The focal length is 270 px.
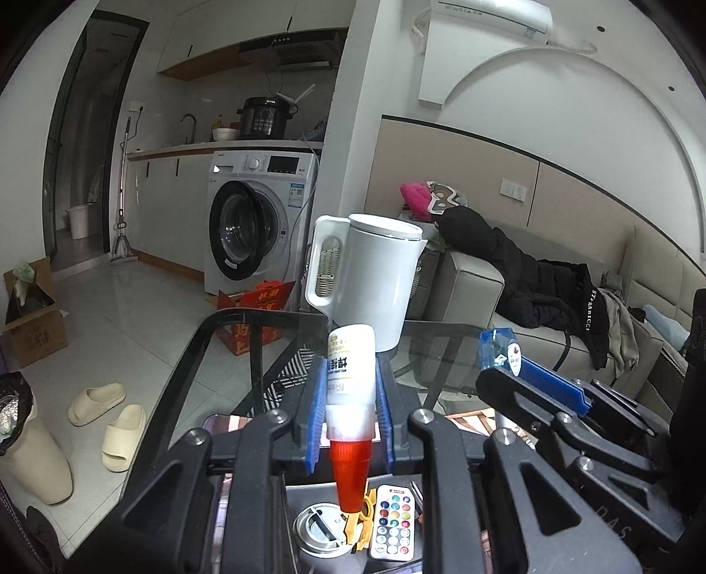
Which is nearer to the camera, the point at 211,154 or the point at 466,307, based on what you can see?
the point at 466,307

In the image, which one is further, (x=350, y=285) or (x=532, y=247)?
(x=532, y=247)

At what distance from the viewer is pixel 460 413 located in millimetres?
345

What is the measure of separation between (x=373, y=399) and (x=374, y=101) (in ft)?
4.843

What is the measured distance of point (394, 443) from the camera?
0.219 ft

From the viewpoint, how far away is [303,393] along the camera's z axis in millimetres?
87

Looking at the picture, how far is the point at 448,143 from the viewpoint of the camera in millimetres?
1368

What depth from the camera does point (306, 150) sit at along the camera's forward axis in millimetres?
1101

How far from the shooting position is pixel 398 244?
0.410 metres

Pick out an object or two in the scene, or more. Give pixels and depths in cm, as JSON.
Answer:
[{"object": "sofa", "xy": [477, 287], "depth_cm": 84.7}, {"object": "white glue bottle", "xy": [351, 380], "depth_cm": 10.2}, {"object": "black tray", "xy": [314, 494], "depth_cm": 20.6}, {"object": "washing machine", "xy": [260, 221], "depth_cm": 106.8}]

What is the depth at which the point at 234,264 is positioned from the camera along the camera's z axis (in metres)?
1.215

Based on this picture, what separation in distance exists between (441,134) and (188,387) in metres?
1.692

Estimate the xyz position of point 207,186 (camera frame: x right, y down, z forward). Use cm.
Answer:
(-83.7, -62.4, 132.6)

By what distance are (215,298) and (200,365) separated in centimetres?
119.7

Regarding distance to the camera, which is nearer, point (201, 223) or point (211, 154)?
point (211, 154)

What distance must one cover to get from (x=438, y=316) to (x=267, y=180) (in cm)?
94.4

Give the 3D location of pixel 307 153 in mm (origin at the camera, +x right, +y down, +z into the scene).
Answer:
(-195, -619, 1076)

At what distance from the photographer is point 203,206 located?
1.379 meters
